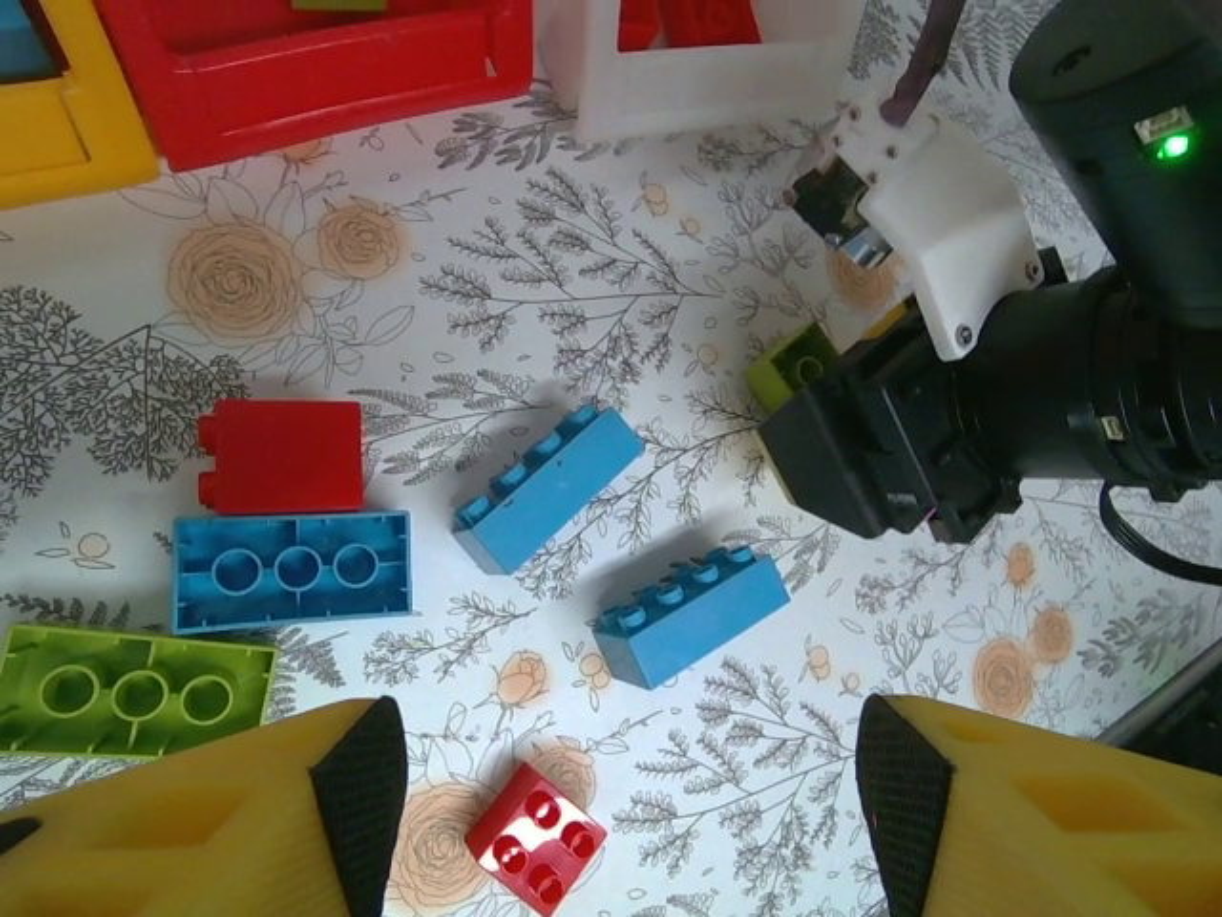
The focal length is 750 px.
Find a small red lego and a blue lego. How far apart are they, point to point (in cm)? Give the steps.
Small red lego: at (537, 833), depth: about 23.3 cm
Blue lego: at (692, 616), depth: about 25.1 cm
Gap in the image plane: about 8.2 cm
Depth gap = 25.1 - 23.3 = 1.8 cm
Distance = sqrt(gap in the image plane^2 + depth gap^2) = sqrt(8.2^2 + 1.8^2) = 8.4 cm
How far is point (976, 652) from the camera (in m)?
0.342
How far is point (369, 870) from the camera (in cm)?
8.3
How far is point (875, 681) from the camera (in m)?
0.317
